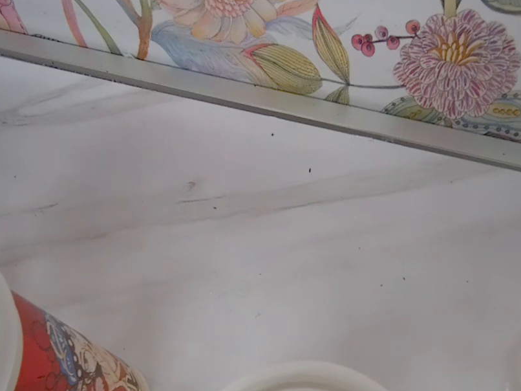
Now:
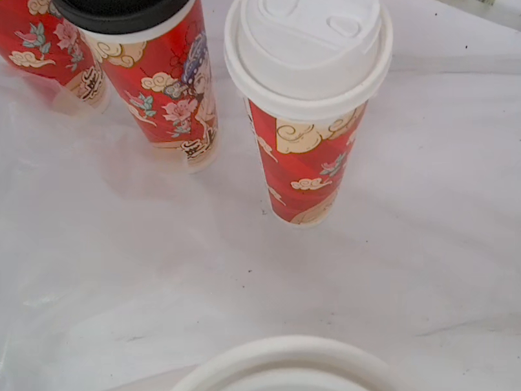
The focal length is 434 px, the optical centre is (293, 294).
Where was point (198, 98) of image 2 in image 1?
out of view
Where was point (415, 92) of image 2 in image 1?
[249, 241]
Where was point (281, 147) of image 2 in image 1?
out of view
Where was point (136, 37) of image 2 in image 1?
out of view
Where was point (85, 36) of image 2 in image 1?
out of view
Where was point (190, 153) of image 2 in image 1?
out of view
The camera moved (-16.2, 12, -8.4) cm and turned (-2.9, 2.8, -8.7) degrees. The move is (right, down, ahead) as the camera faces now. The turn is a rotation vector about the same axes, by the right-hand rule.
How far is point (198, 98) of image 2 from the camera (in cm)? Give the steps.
Same point in image 1: out of view, so can't triangulate
Depth by eye ~ 31.6 cm
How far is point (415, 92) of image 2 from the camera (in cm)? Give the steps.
Same point in image 1: (249, 241)
Lens distortion: small, but non-square pixels can throw off triangulation
Depth by eye ~ 41.9 cm
